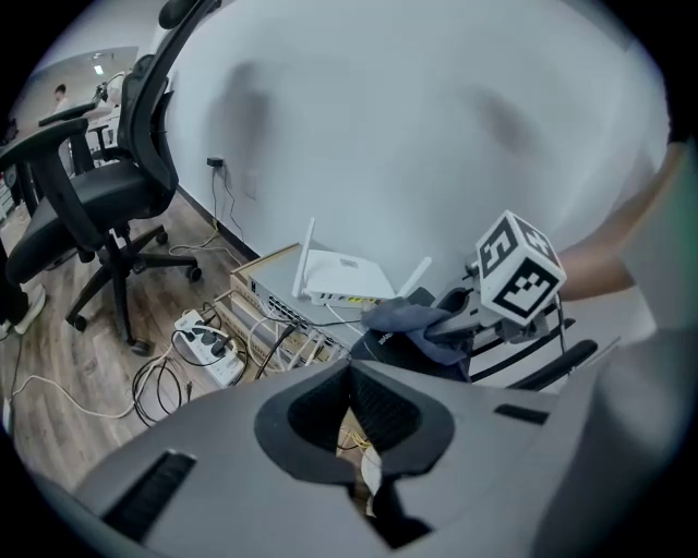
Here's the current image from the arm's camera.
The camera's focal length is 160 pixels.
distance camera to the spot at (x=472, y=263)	6.7 inches
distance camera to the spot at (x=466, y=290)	7.7 inches
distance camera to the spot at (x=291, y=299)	10.3 inches
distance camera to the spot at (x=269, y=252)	25.4 inches
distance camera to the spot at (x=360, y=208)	15.9 inches
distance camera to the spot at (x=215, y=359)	12.4 inches
